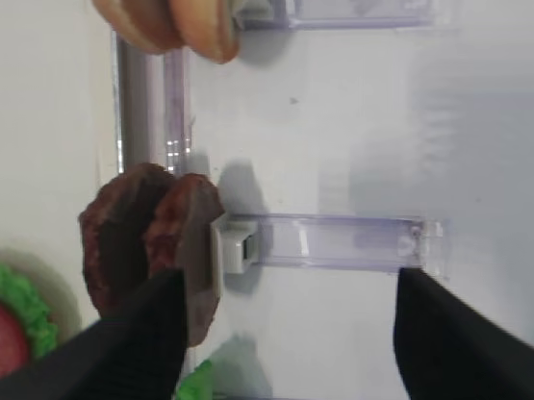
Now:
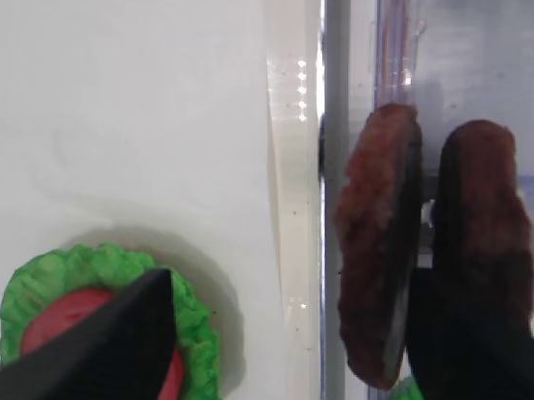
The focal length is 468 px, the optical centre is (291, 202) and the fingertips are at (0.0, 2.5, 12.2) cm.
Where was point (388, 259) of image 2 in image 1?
[103, 241]
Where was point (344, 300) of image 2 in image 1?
[85, 267]
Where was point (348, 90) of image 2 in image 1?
[152, 157]
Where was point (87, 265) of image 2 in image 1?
out of view
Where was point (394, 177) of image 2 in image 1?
[117, 198]
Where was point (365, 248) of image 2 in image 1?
[89, 234]
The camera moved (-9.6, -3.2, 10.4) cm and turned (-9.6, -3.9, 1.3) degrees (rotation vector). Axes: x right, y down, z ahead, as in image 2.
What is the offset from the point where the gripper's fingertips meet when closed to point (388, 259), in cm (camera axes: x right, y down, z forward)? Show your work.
Same point in image 1: (103, 241)
Lens distortion: small
With the camera's turn undone = (103, 241) rotated by (9.6, 3.9, -1.3) degrees = (139, 166)
Disparity in x = 139 − 388 = -249 px
Pixels from centre = 139 − 291 = -152 px
Depth = (focal length × move right − pixels from centre × move ahead) ÷ disparity = (468 × (-9.6) − (-152) × 10.4) ÷ (-249) = (-4492.8 − (-1580.8)) ÷ (-249) = -2912 ÷ (-249) = 11.7 cm
Right of the camera = (x − centre x) × depth ÷ focal length = (388 − 291) × 11.7 ÷ 468 = 2.4 cm
Down from the camera = (y − centre y) × depth ÷ focal length = (259 − 202) × 11.7 ÷ 468 = 1.4 cm
From the fingertips = (right, down, depth) − fingertips = (2.4, 1.4, 11.7) − (0.0, 2.5, 12.2) = (2.4, -1.1, -0.5) cm
Between the fingers? maybe
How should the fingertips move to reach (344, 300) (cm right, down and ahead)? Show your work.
Same point in image 1: (85, 267)
Lens distortion: small
With the camera's turn undone = (85, 267) rotated by (9.6, 3.9, -1.3) degrees = (124, 192)
Disparity in x = 124 − 344 = -220 px
Pixels from centre = 124 − 291 = -167 px
Depth = (focal length × move right − pixels from centre × move ahead) ÷ disparity = (468 × (-9.6) − (-167) × 10.4) ÷ (-220) = (-4492.8 − (-1736.8)) ÷ (-220) = -2756 ÷ (-220) = 12.5 cm
Right of the camera = (x − centre x) × depth ÷ focal length = (344 − 291) × 12.5 ÷ 468 = 1.4 cm
Down from the camera = (y − centre y) × depth ÷ focal length = (300 − 202) × 12.5 ÷ 468 = 2.6 cm
From the fingertips = (right, down, depth) − fingertips = (1.4, 2.6, 12.5) − (0.0, 2.5, 12.2) = (1.4, 0.1, 0.3) cm
Between the fingers? yes
